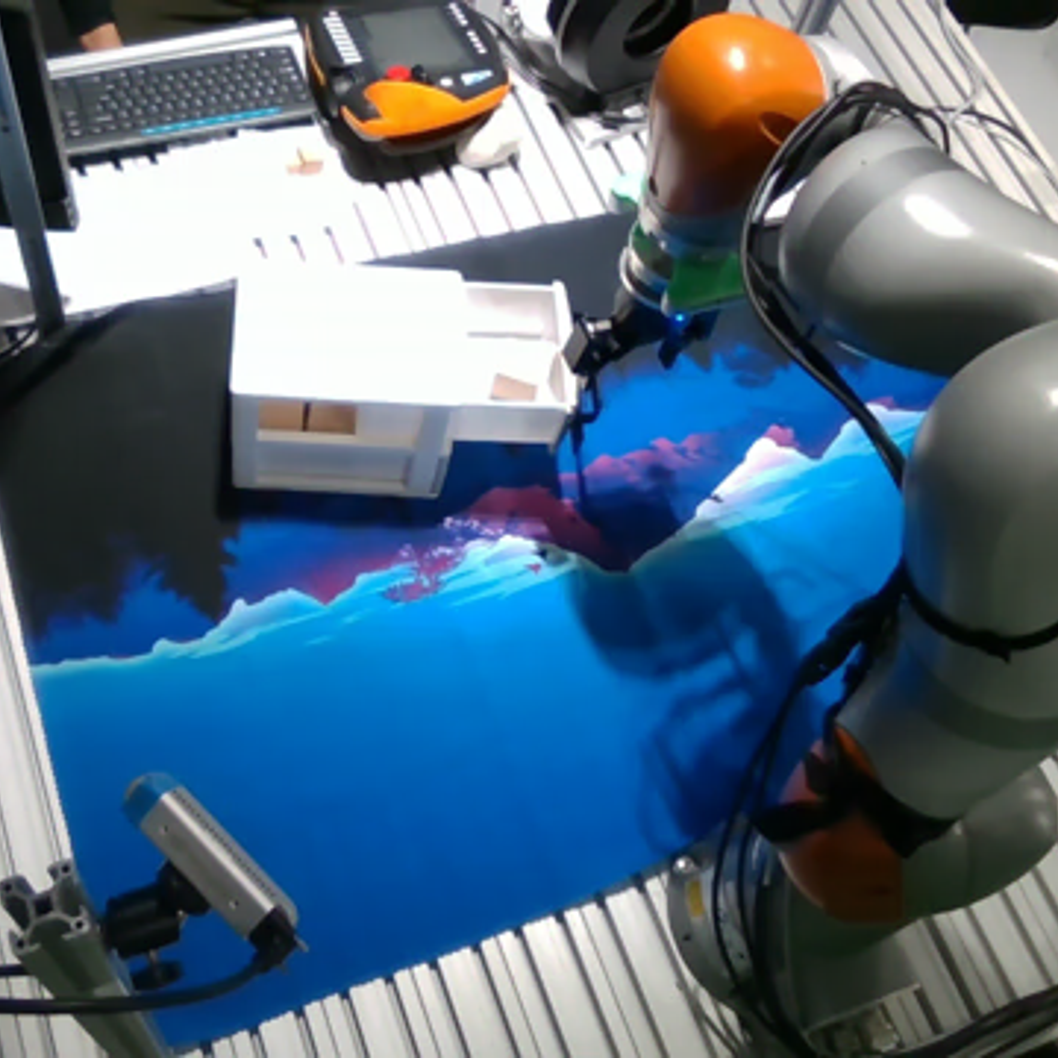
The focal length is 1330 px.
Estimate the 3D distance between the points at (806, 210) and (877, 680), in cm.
32.5
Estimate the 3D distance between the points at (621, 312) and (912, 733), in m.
0.495
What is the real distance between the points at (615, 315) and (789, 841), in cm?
50.9
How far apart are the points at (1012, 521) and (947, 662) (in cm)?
16.2
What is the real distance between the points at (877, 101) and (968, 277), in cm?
23.2
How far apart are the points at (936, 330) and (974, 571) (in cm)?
17.1
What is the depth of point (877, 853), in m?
0.935
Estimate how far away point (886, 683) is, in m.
0.916
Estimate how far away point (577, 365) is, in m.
1.270
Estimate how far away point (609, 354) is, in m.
1.270
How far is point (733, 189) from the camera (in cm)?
101.2
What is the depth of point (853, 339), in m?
0.875
